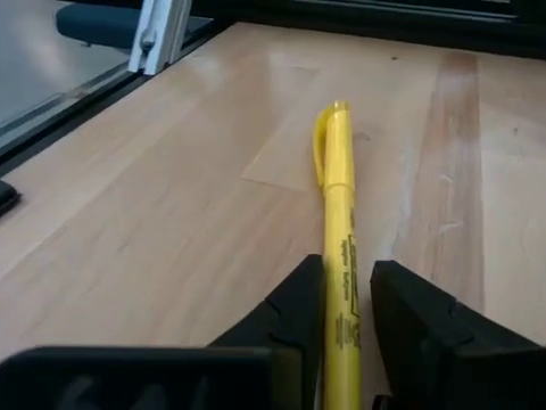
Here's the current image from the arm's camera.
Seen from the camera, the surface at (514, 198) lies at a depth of 101 millimeters.
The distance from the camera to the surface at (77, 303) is 88 millimeters.
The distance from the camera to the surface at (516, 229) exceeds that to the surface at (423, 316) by 28 millimeters.
